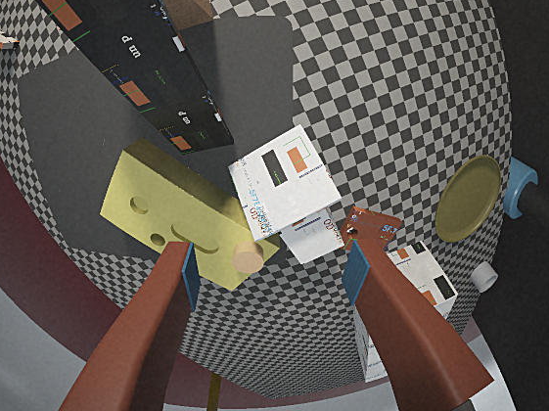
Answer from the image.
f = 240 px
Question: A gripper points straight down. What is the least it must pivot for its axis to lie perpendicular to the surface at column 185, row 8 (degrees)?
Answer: 90°

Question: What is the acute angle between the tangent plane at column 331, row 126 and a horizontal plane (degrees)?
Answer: 0°

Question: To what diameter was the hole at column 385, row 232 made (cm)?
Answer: 2.2 cm

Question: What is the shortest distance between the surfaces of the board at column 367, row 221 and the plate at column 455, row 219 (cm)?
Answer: 5.1 cm

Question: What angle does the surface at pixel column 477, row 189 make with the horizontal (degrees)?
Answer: 0°

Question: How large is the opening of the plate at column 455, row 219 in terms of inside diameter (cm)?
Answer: 12.8 cm

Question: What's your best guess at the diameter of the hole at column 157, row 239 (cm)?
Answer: 1.6 cm

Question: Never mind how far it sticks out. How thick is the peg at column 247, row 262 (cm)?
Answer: 2.9 cm

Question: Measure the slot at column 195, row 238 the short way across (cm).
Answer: 2.3 cm

